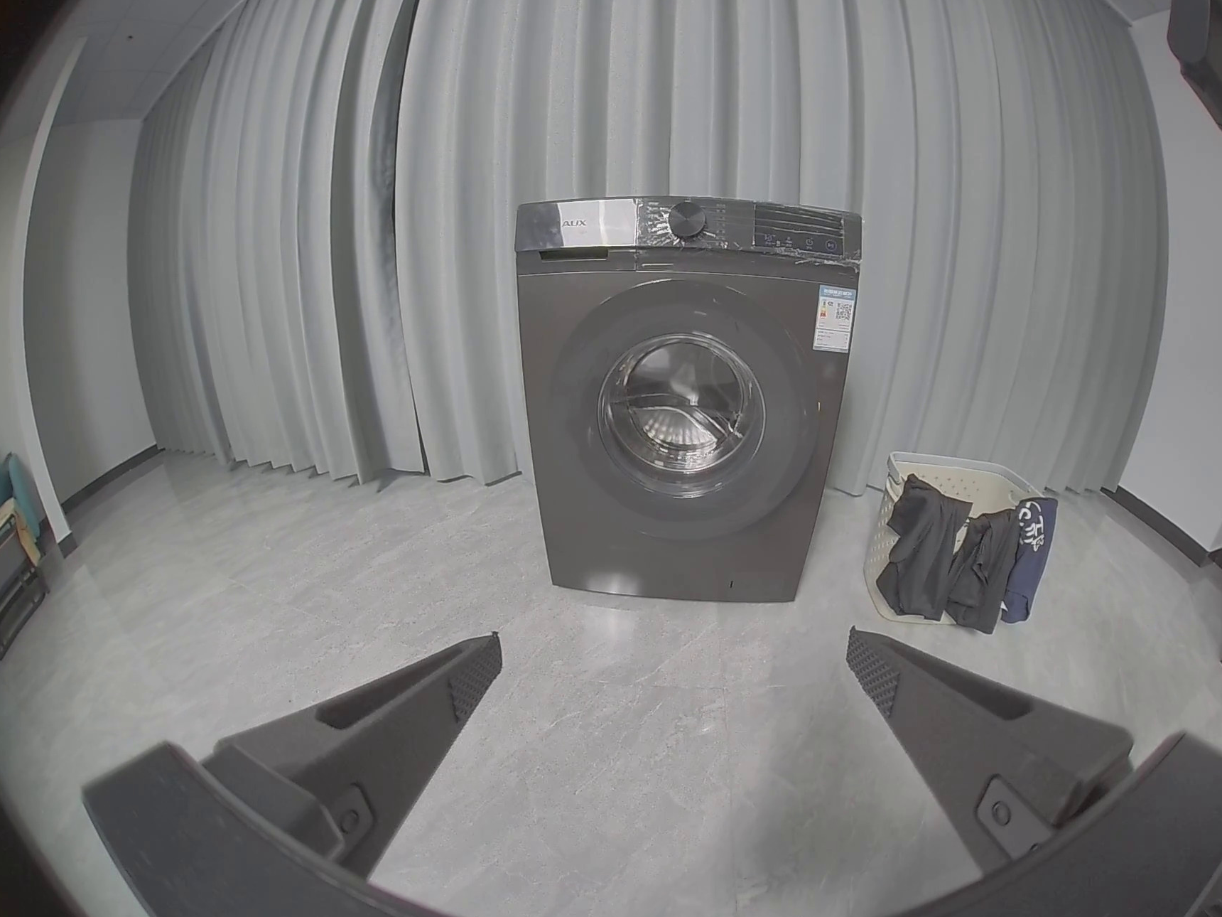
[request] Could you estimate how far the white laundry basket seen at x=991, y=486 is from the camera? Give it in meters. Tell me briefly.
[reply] The camera sees the white laundry basket seen at x=991, y=486 at a depth of 0.790 meters.
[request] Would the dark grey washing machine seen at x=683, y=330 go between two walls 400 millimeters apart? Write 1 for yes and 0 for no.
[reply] 0
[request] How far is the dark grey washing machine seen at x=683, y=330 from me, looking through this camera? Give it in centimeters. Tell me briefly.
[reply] The dark grey washing machine seen at x=683, y=330 is at a depth of 59.8 centimeters.
